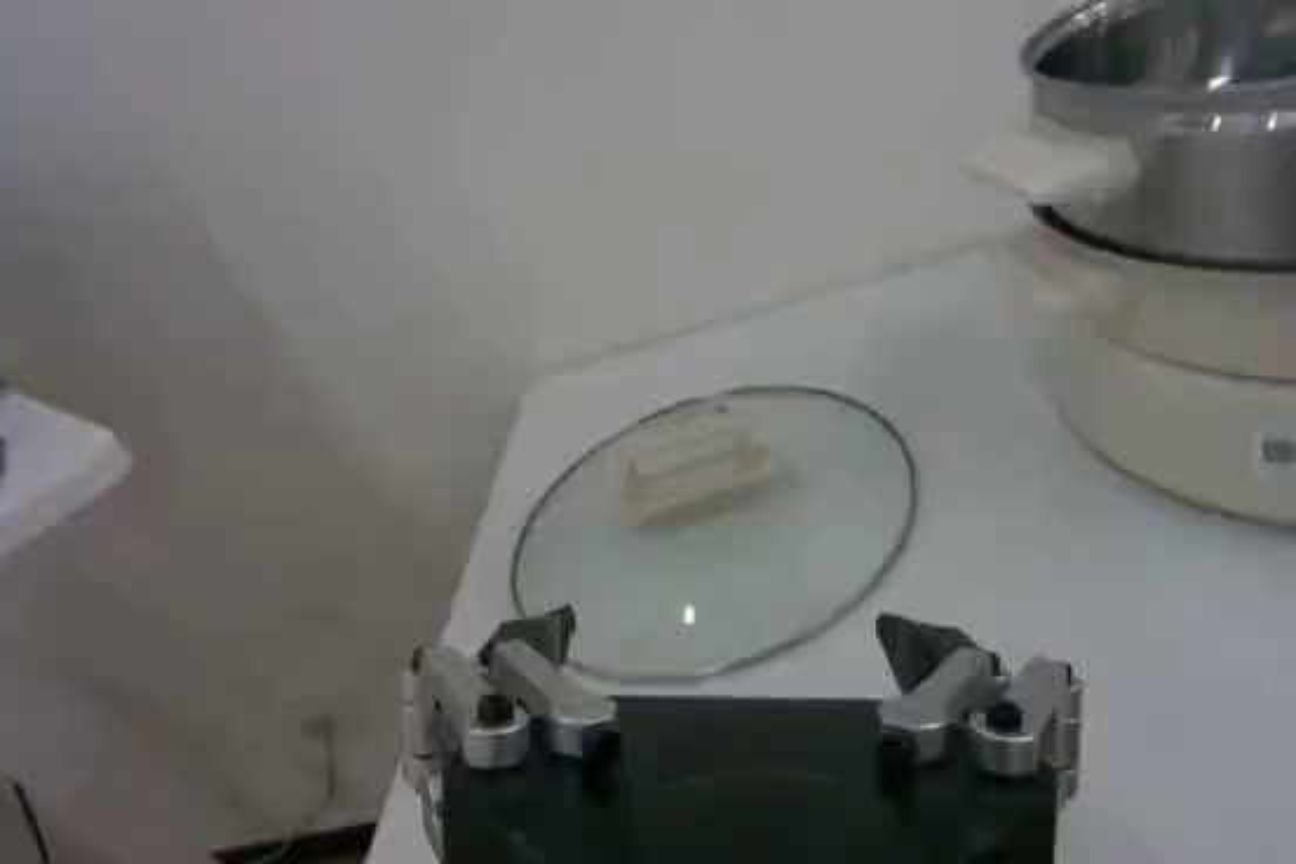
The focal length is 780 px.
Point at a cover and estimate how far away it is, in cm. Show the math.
Location: (719, 529)
Edge pixels: (510, 615), (909, 455)
Apparent size = sqrt((909 - 510)^2 + (615 - 455)^2) = 430 px
Real size: about 28.5 cm
Depth = focal length * real size / apparent size = 780 * 28.5 / 430 = 51.7 cm
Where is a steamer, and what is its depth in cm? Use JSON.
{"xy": [1259, 259], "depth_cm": 30.5}
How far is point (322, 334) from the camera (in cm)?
79.8
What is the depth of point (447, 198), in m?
0.712
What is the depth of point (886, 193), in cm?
69.3
